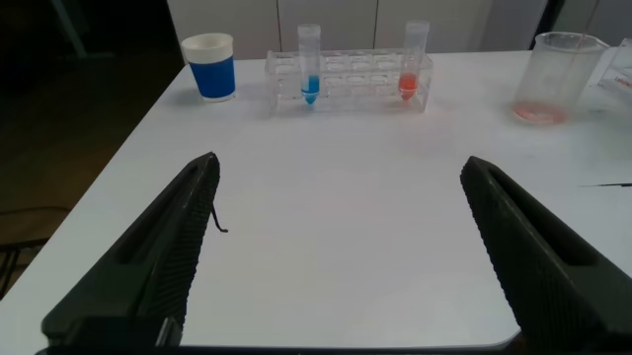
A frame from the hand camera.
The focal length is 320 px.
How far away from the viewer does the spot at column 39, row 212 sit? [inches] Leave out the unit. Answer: 55.0
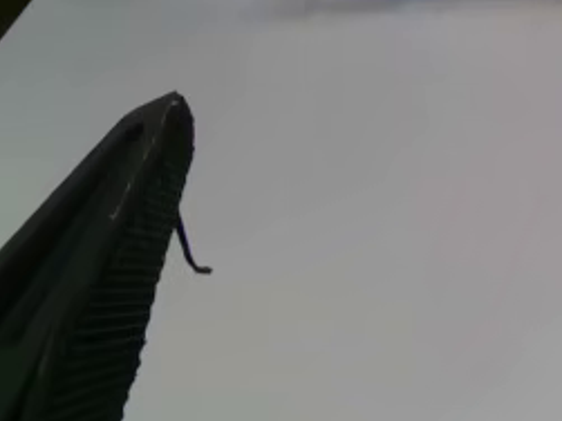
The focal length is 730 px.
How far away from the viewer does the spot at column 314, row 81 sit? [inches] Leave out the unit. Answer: 16.5
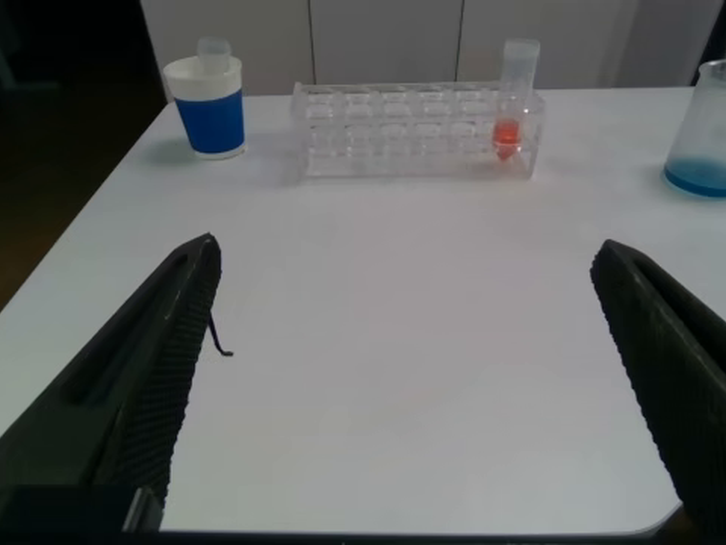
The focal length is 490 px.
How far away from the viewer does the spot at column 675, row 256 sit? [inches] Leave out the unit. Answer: 15.4
